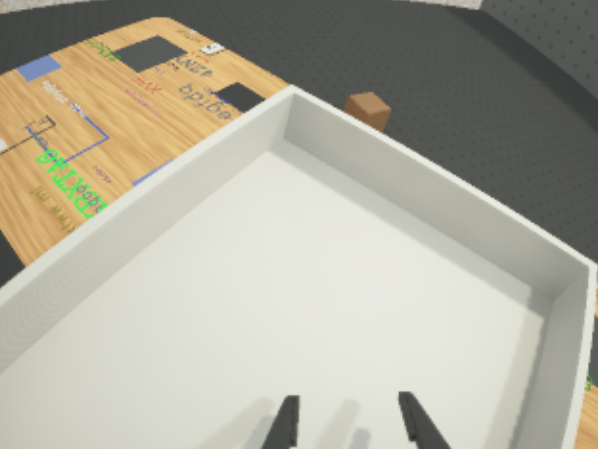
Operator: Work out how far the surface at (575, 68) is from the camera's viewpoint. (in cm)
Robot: 50.4 centimetres
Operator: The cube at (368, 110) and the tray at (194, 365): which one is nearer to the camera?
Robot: the tray
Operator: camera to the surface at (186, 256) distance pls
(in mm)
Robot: 199 millimetres
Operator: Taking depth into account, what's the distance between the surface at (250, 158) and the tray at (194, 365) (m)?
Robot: 0.124 metres
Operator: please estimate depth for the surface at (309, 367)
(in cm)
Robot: 17.6 centimetres
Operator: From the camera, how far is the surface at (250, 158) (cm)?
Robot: 24.3 centimetres
